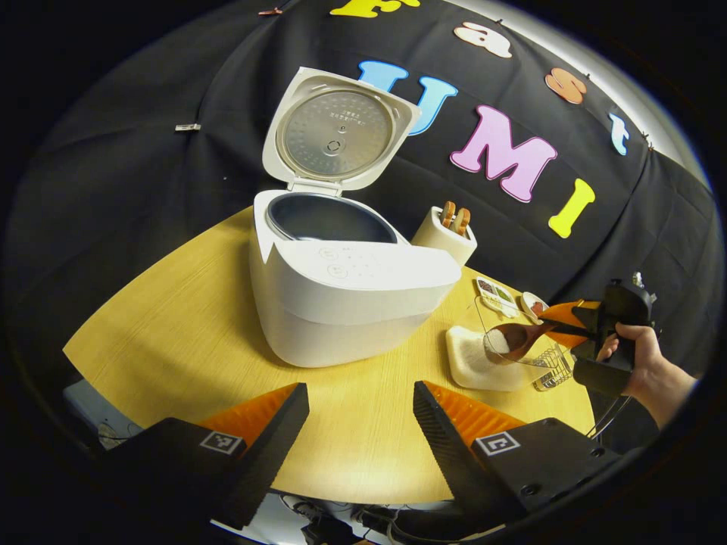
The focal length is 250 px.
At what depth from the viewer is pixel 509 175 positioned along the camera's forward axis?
0.648 m

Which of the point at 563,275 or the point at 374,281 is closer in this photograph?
the point at 374,281

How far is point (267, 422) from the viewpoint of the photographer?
3.56 inches

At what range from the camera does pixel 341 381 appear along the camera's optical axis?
0.305m

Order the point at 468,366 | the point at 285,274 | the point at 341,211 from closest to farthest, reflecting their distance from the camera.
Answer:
1. the point at 285,274
2. the point at 468,366
3. the point at 341,211

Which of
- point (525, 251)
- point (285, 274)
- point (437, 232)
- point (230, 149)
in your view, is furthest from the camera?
point (525, 251)

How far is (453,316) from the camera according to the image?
53.4 cm

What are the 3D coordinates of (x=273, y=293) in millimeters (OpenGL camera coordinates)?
(-84, -22, -216)

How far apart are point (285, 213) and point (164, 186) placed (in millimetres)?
621

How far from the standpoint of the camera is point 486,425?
0.080 m

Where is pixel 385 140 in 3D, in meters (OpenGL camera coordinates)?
(0.041, 0.279, -0.387)

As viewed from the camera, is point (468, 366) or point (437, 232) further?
point (437, 232)

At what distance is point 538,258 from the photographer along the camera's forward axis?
2.593ft

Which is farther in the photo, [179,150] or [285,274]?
[179,150]

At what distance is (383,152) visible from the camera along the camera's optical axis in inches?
16.22

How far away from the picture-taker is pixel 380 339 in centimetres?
28.5

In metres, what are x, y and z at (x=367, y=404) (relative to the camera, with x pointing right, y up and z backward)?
(0.006, -0.205, -0.287)

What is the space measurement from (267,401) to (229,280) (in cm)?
32.8

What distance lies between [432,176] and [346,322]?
0.669 m

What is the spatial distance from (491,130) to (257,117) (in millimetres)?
768

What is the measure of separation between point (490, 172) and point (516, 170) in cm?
10.2

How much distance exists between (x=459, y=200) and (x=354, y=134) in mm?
497

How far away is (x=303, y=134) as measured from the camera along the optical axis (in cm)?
32.9
